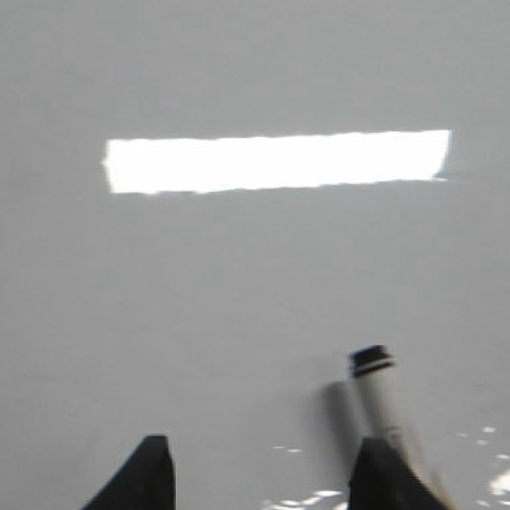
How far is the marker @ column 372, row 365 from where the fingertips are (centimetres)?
Roughly 12.7 cm.
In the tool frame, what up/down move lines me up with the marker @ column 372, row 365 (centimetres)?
Down 3.5 cm.
